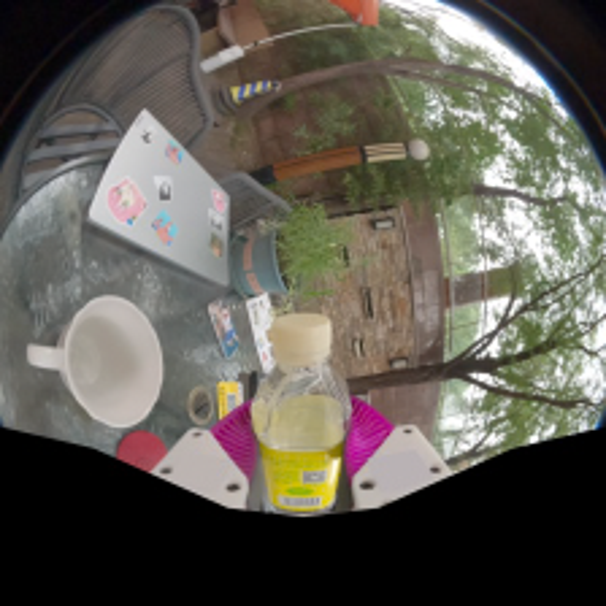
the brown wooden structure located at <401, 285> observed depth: 3.20 meters
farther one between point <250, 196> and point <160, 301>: Point <250, 196>
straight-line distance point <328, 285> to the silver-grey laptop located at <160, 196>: 3.12 meters
